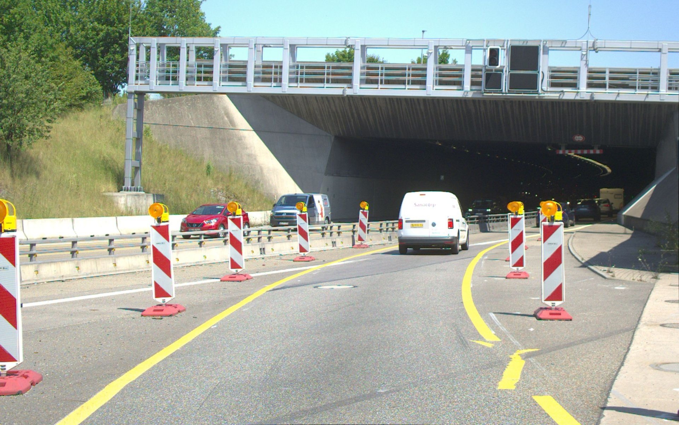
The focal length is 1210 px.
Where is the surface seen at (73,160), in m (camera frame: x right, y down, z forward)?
(-13.25, -2.36, 60.92)

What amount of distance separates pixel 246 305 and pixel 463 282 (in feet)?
20.7

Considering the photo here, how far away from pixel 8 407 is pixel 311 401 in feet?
7.38

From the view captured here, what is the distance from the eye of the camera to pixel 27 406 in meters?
8.98

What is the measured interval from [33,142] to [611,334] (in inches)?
1785

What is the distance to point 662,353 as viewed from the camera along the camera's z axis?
12439 mm

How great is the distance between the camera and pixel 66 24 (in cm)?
7367

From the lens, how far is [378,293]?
66.3 feet

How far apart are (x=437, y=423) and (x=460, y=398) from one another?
1.14 m

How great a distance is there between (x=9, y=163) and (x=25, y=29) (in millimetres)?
13594

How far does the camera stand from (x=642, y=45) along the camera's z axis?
55456 millimetres

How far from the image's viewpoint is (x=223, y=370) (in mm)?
10822

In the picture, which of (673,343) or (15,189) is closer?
(673,343)

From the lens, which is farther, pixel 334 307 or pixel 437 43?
pixel 437 43

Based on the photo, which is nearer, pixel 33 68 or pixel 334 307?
pixel 334 307

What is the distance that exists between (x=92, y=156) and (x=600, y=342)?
51033mm

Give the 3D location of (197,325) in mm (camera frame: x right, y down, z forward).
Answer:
(-1736, 1445, 15076)

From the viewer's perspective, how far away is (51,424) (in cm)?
804

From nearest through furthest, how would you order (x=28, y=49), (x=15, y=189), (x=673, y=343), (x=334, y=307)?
(x=673, y=343), (x=334, y=307), (x=15, y=189), (x=28, y=49)

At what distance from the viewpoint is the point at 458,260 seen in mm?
31440

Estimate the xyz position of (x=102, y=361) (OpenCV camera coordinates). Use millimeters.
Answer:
(-2231, 1449, 11525)

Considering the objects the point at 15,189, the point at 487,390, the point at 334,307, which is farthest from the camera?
the point at 15,189

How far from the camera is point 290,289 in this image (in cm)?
2116
